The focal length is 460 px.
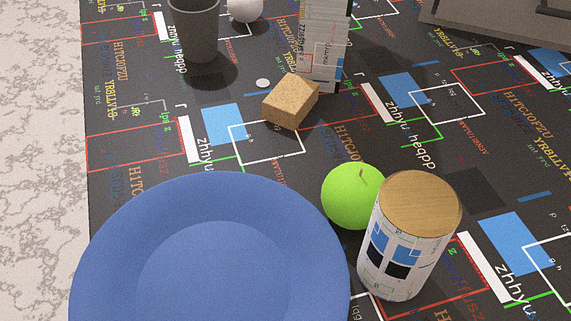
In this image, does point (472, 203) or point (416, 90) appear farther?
point (416, 90)

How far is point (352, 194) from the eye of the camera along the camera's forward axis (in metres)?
0.439

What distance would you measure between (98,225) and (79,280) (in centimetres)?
7.6

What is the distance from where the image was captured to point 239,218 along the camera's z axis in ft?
1.579

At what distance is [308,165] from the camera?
0.539m

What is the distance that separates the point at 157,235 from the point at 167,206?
3.3 centimetres

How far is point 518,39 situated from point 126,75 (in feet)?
1.956

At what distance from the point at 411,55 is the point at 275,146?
27.9 centimetres

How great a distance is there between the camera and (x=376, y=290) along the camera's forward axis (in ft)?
1.389

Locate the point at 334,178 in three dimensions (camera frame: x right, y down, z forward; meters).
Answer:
(0.049, 0.018, 0.454)

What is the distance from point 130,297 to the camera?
1.379 feet

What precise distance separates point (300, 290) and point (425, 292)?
0.396 ft

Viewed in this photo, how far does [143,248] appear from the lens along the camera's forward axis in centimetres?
45.2

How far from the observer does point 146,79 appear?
0.632 meters

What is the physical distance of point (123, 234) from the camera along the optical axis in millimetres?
453

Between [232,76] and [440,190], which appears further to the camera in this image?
[232,76]

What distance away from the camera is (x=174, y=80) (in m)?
0.632

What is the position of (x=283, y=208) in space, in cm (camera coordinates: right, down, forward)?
(-0.2, 5.0, 48.0)

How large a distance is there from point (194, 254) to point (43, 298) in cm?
107.7

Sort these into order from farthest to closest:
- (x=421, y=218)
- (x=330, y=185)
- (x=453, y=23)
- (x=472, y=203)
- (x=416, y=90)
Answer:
(x=453, y=23), (x=416, y=90), (x=472, y=203), (x=330, y=185), (x=421, y=218)

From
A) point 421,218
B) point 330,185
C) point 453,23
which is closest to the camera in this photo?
point 421,218

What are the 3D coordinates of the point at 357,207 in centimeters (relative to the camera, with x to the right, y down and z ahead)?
(6.9, 4.5, 43.9)
